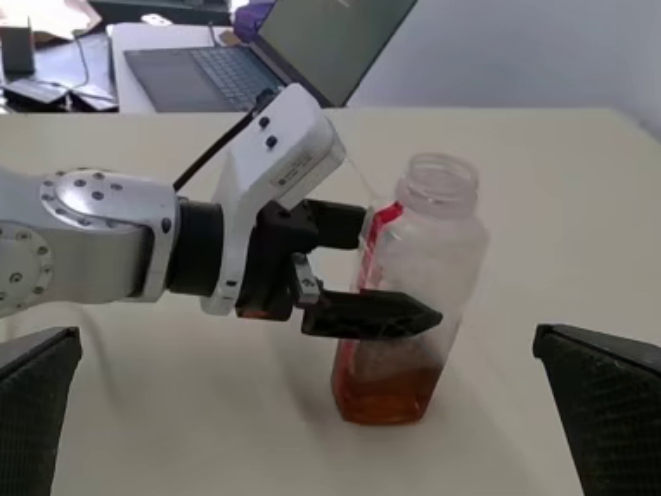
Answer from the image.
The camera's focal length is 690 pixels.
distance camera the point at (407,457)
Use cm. 38.5 cm or so.
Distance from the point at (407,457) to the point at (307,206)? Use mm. About 153 mm.
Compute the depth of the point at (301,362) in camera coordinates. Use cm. 42.5 cm.
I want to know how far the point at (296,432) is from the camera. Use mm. Depth: 382 mm.
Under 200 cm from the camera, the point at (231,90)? Yes.
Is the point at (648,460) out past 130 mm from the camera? No.
